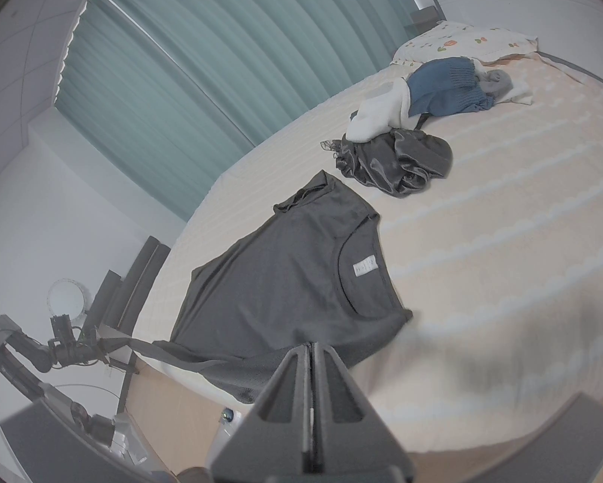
[request] How far apart are the surface at (387,228) and the surface at (236,317) in real space, point to point (cm)?
[reply] around 31 cm
[request] i need the depth for the surface at (377,260)
(Unit: cm)
[reply] around 24 cm
[request] What depth does the camera see the surface at (439,121) at (cm)?
[reply] around 33 cm
